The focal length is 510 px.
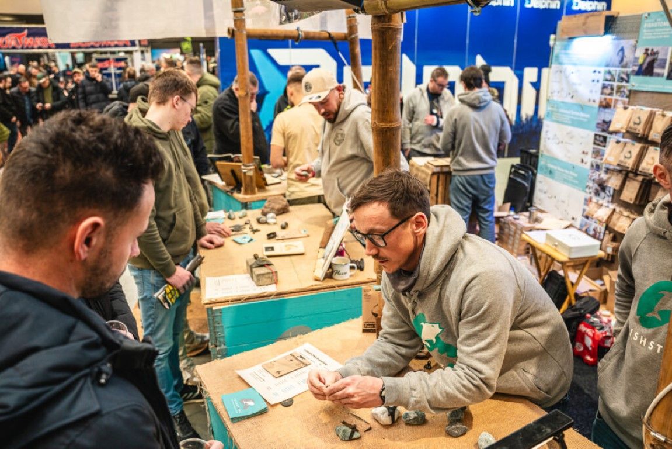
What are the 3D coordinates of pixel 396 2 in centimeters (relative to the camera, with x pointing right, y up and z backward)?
(21, 75, -174)

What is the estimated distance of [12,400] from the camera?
2.48 ft

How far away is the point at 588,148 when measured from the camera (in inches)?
223

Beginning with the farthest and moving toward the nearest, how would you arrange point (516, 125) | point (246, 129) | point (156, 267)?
1. point (516, 125)
2. point (246, 129)
3. point (156, 267)

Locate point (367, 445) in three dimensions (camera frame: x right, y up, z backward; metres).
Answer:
(0.10, -0.70, -1.62)

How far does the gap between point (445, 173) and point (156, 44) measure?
41.6ft

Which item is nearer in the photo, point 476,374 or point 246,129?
point 476,374

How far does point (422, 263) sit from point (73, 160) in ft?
3.79

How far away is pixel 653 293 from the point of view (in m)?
1.64

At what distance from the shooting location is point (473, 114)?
17.6ft

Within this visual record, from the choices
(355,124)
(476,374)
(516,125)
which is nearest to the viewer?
(476,374)

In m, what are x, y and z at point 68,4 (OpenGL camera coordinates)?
(-1.79, 1.47, -3.43)

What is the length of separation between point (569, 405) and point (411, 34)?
5.54 meters

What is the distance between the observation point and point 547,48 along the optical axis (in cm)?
780

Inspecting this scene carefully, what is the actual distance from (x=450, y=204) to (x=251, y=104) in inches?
99.0

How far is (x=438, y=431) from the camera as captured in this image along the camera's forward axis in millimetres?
1680

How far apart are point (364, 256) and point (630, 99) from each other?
11.3 feet

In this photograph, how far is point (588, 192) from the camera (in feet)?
18.6

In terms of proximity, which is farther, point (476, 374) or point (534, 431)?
point (476, 374)

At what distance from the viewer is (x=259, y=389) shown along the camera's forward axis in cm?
192

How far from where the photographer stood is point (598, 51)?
18.0ft

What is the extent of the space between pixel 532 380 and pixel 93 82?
8982 millimetres

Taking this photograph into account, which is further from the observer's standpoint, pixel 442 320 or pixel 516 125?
pixel 516 125
